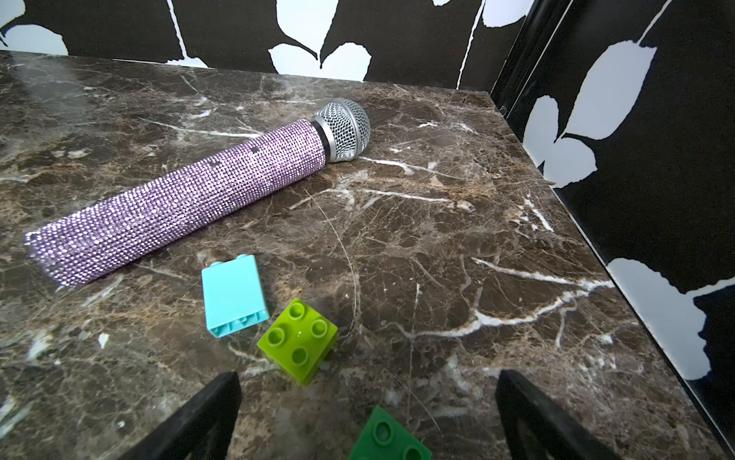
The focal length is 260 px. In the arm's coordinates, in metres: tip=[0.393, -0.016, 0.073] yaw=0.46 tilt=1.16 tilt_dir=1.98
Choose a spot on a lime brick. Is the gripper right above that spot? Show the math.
Lime brick: pixel (298, 341)
Where the gripper would land: (351, 411)
Error right in the picture ≈ -0.032 m
Error up in the picture ≈ 0.027 m
Picture right, in the arm's axes = (cos(yaw), sin(yaw)) = (cos(0.46), sin(0.46)) = (0.896, 0.444)
Picture up, in the arm's axes = (-sin(yaw), cos(yaw)) = (-0.444, 0.896)
Move = error right × picture right + error up × picture up = -0.032 × (0.896, 0.444) + 0.027 × (-0.444, 0.896) = (-0.041, 0.010) m
Goal = tip + move = (0.393, -0.016) + (-0.041, 0.010) = (0.352, -0.006) m
Length of the move = √((-0.041)² + 0.010²) = 0.042 m
Lined up (within 0.02 m)? 0.042 ≥ 0.02, so no
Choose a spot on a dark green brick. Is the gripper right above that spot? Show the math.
Dark green brick: pixel (387, 438)
Where the gripper would land: (351, 411)
Error right in the picture ≈ 0.016 m
Error up in the picture ≈ -0.012 m
Picture right, in the arm's axes = (cos(yaw), sin(yaw)) = (cos(0.46), sin(0.46)) = (0.896, 0.444)
Picture up, in the arm's axes = (-sin(yaw), cos(yaw)) = (-0.444, 0.896)
Move = error right × picture right + error up × picture up = 0.016 × (0.896, 0.444) + (-0.012) × (-0.444, 0.896) = (0.020, -0.004) m
Goal = tip + move = (0.393, -0.016) + (0.020, -0.004) = (0.413, -0.020) m
Length of the move = √(0.020² + (-0.004)²) = 0.02040 m
Lined up (within 0.02 m)? 0.02040 ≥ 0.02, so no
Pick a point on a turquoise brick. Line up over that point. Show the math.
Turquoise brick: pixel (234, 298)
Where the gripper would land: (351, 411)
Error right in the picture ≈ -0.074 m
Error up in the picture ≈ 0.050 m
Picture right, in the arm's axes = (cos(yaw), sin(yaw)) = (cos(0.46), sin(0.46)) = (0.896, 0.444)
Picture up, in the arm's axes = (-sin(yaw), cos(yaw)) = (-0.444, 0.896)
Move = error right × picture right + error up × picture up = -0.074 × (0.896, 0.444) + 0.050 × (-0.444, 0.896) = (-0.089, 0.012) m
Goal = tip + move = (0.393, -0.016) + (-0.089, 0.012) = (0.304, -0.004) m
Length of the move = √((-0.089)² + 0.012²) = 0.090 m
Already lined up (within 0.02 m)? 0.090 ≥ 0.02, so no
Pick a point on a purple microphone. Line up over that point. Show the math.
Purple microphone: pixel (178, 207)
Where the gripper would land: (351, 411)
Error right in the picture ≈ -0.120 m
Error up in the picture ≈ 0.098 m
Picture right, in the arm's axes = (cos(yaw), sin(yaw)) = (cos(0.46), sin(0.46)) = (0.896, 0.444)
Picture up, in the arm's axes = (-sin(yaw), cos(yaw)) = (-0.444, 0.896)
Move = error right × picture right + error up × picture up = -0.120 × (0.896, 0.444) + 0.098 × (-0.444, 0.896) = (-0.151, 0.035) m
Goal = tip + move = (0.393, -0.016) + (-0.151, 0.035) = (0.242, 0.019) m
Length of the move = √((-0.151)² + 0.035²) = 0.155 m
Already lined up (within 0.02 m)? 0.155 ≥ 0.02, so no
